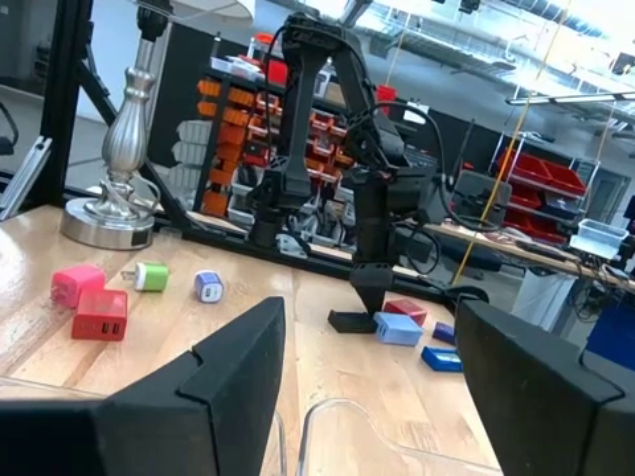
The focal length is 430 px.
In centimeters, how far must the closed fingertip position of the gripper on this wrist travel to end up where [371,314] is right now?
50.8

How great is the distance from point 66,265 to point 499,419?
542 millimetres

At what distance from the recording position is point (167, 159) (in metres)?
2.87

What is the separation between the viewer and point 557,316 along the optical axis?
2.88 m

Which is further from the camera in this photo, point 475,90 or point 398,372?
point 475,90

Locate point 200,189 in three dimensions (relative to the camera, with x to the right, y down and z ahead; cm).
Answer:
(-70.2, -29.0, 258.2)

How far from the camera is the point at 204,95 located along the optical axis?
2.51 metres

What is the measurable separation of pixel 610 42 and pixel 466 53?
1.40 m

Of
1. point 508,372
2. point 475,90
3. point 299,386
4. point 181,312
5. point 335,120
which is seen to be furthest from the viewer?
point 475,90

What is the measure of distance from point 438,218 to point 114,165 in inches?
17.57

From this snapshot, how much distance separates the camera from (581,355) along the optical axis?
0.07 m

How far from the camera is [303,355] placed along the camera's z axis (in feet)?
1.56

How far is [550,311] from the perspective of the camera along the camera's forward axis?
317.1 cm

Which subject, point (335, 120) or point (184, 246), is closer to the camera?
point (184, 246)

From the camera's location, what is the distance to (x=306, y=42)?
25.76 inches

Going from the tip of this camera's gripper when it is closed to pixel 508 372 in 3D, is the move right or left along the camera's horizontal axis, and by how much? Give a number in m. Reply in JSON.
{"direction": "right", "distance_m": 0.022}

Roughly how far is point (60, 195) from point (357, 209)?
473mm

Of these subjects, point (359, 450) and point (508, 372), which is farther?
point (359, 450)

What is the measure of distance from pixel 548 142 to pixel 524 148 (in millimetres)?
363

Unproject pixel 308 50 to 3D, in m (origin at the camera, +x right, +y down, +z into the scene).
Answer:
(-0.013, -0.289, 0.660)

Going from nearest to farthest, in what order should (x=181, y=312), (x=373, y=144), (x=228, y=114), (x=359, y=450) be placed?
1. (x=359, y=450)
2. (x=181, y=312)
3. (x=373, y=144)
4. (x=228, y=114)

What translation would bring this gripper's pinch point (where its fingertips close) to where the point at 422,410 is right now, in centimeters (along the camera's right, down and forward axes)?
(9.6, 16.0, 33.0)

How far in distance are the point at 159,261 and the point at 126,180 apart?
12.4cm

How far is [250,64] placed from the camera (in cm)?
247.9

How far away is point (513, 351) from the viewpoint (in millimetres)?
76

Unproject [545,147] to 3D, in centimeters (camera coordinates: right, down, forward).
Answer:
(252.6, -100.4, 465.2)

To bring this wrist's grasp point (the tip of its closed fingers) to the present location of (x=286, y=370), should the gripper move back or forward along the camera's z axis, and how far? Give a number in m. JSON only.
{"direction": "forward", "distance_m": 0.327}
